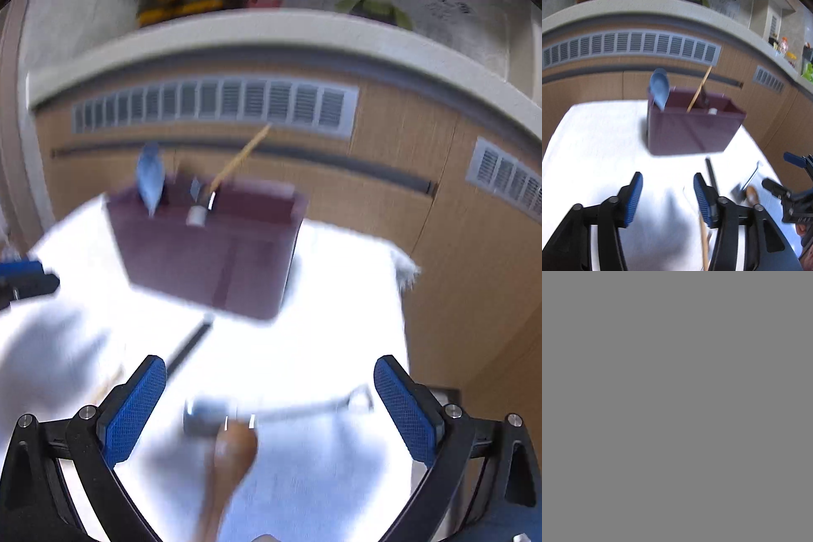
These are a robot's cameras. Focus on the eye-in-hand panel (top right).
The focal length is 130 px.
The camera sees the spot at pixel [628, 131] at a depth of 27.1 cm.
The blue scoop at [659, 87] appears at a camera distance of 21.5 cm.
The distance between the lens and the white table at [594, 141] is 22.5 cm.
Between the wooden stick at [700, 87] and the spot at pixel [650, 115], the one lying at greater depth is the wooden stick at [700, 87].
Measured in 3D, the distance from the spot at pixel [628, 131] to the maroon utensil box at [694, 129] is 15.1 cm.
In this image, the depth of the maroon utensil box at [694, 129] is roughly 20.9 cm.
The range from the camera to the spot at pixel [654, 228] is 14.1 cm.
